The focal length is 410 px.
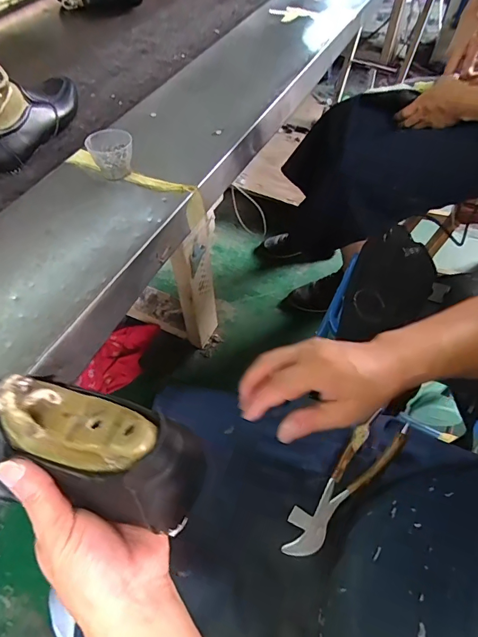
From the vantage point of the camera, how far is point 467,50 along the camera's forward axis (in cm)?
88.9

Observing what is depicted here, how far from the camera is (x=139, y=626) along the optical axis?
0.256 m

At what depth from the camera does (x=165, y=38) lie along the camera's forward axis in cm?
101.9

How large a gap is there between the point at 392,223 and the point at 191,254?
554 mm

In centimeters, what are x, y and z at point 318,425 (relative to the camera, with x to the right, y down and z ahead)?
(6.7, 9.0, 34.5)

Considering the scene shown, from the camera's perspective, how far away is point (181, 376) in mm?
1216

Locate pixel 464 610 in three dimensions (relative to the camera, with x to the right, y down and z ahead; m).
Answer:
(0.143, 0.185, 0.258)

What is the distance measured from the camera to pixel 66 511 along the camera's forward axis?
0.263 metres

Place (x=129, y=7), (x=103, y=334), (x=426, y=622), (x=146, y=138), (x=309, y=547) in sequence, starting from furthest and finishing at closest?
1. (x=129, y=7)
2. (x=146, y=138)
3. (x=103, y=334)
4. (x=309, y=547)
5. (x=426, y=622)

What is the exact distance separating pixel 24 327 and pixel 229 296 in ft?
3.132

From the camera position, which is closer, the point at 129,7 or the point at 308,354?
the point at 308,354

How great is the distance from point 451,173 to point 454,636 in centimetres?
86.0

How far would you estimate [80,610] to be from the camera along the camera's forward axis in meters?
0.249

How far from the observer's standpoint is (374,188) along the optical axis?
0.984 metres

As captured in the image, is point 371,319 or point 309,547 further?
point 371,319

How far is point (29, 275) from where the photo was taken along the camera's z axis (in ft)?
1.657

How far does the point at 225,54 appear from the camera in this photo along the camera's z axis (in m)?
0.889

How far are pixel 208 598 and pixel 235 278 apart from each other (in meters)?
1.081

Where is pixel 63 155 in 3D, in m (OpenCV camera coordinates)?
(-0.318, -0.297, 0.741)

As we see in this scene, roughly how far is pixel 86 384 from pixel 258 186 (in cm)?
93.9

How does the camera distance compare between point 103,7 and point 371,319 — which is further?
point 103,7

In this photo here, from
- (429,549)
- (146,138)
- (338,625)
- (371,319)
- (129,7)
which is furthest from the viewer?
(129,7)

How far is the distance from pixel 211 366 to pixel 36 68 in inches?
36.42
